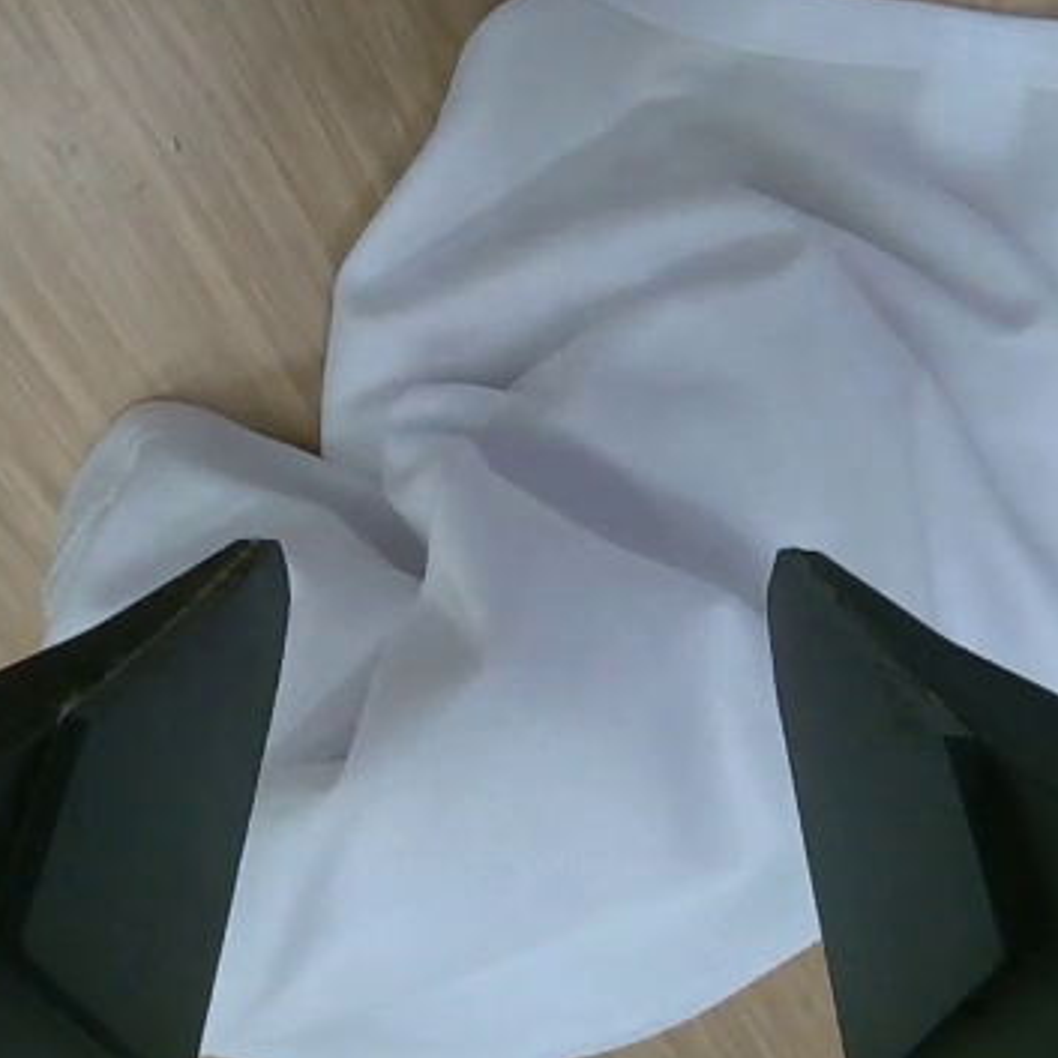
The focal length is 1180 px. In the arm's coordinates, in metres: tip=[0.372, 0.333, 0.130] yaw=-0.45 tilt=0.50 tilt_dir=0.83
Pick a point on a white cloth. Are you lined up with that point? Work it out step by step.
White cloth: pixel (939, 298)
Going straight down, the gripper lands at: (451, 320)
Gap right in the picture ≈ 0.102 m
Gap up in the picture ≈ 0.004 m
Picture right, in the arm's axes = (cos(yaw), sin(yaw)) = (cos(-0.45), sin(-0.45)) = (0.900, -0.435)
Picture up, in the arm's axes = (-sin(yaw), cos(yaw)) = (0.435, 0.900)
Move = gap right × picture right + gap up × picture up = 0.102 × (0.900, -0.435) + 0.004 × (0.435, 0.900) = (0.094, -0.041) m
Target = tip + move = (0.372, 0.333) + (0.094, -0.041) = (0.466, 0.292) m
Length of the move = √(0.094² + (-0.041)²) = 0.103 m
Lined up (within 0.02 m)? 0.103 ≥ 0.02, so no
